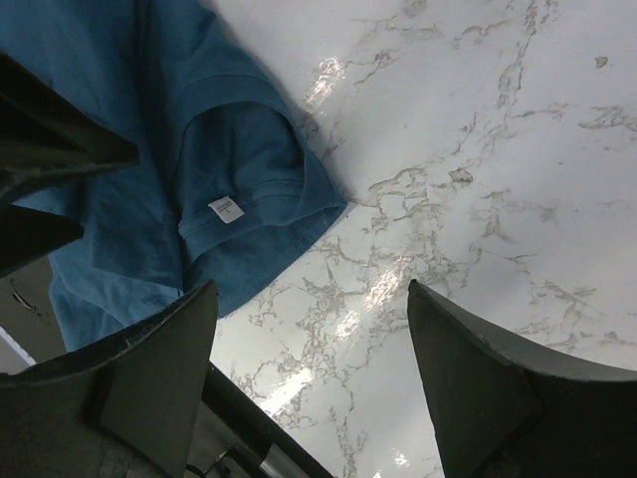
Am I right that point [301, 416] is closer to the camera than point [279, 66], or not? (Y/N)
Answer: N
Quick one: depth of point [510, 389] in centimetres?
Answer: about 7.2 centimeters
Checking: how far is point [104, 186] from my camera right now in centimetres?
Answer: about 25.7 centimeters
